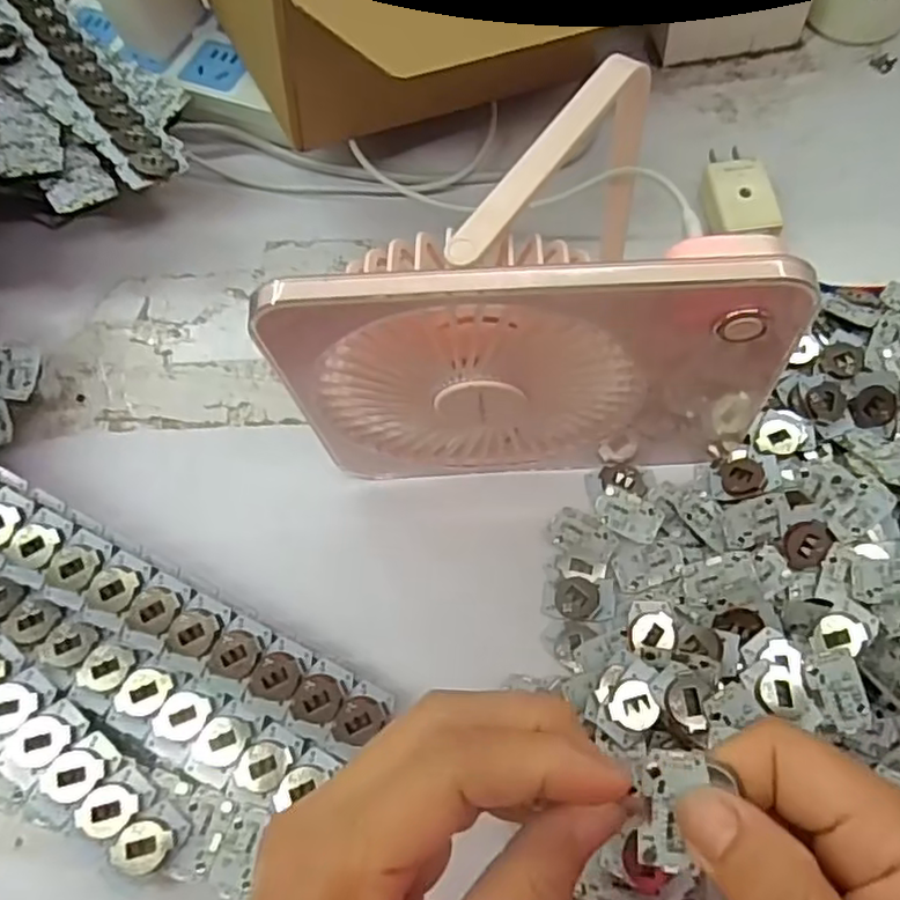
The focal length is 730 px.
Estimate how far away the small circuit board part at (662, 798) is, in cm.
19.6
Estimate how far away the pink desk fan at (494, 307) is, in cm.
28.9
